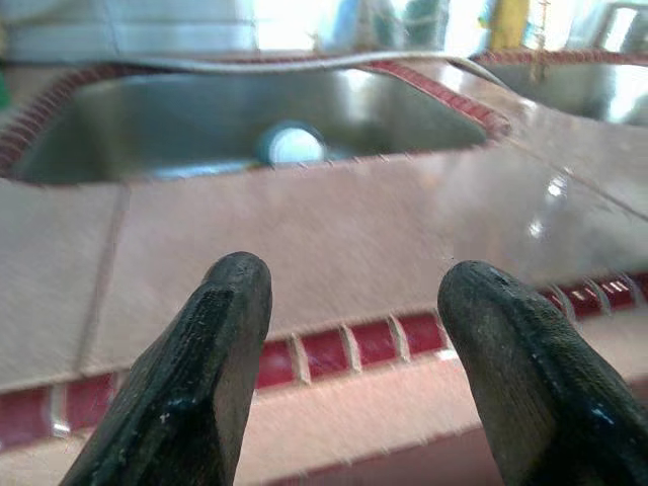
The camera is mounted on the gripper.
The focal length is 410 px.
<question>What's the depth to pixel column 297, row 422?</question>
<answer>14.9 cm.</answer>
<question>How far is pixel column 135, row 282 to pixel column 482, row 247?</question>
<answer>15.9 cm.</answer>
<question>Order pixel column 543, row 329 and pixel column 297, row 448 by distance to the camera: which is closest?</question>
<answer>Pixel column 543, row 329.</answer>
<question>In this image, is pixel column 98, row 52 over 70 cm away from the camera?</question>
<answer>No.</answer>
